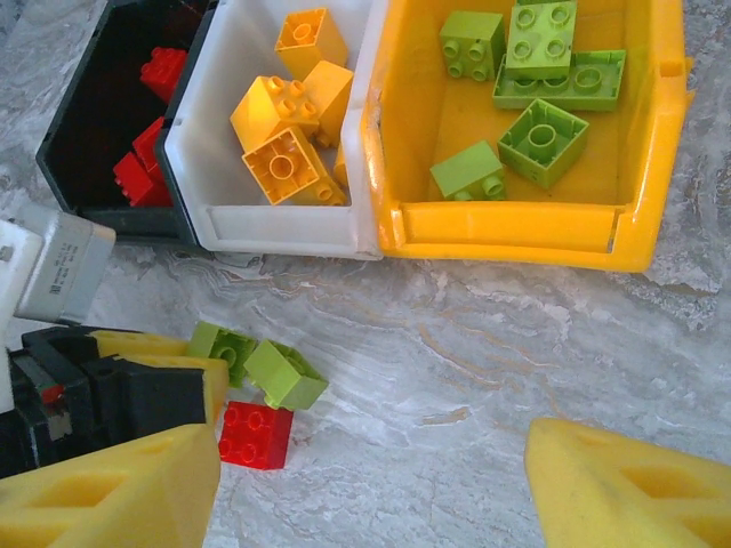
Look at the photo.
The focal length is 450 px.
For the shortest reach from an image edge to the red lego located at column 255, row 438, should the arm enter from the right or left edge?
left
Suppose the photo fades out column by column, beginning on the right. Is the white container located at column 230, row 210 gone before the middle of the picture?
no
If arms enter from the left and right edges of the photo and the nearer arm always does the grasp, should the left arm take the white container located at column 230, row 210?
yes
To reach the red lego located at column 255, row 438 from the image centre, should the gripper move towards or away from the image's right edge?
away from
